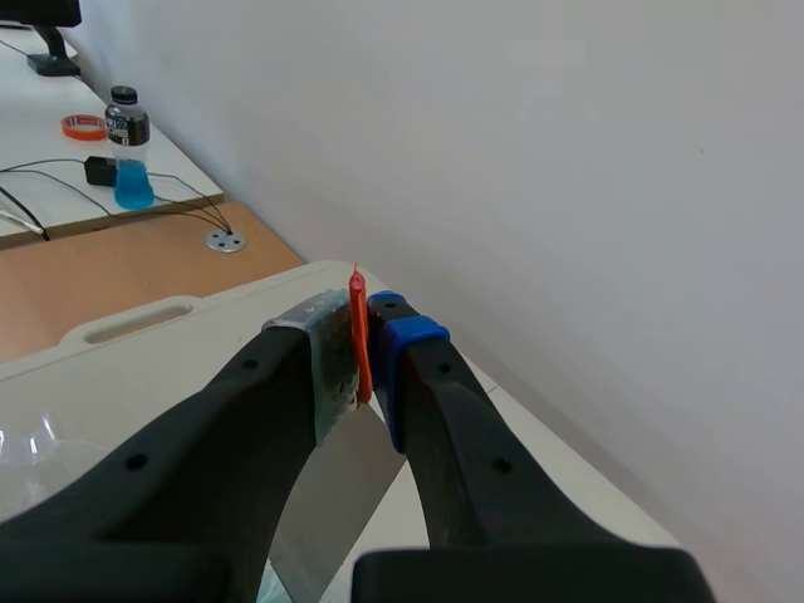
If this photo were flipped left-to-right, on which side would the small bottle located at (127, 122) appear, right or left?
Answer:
Right
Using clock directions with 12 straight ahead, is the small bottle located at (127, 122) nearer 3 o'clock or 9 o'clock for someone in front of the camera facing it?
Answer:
3 o'clock
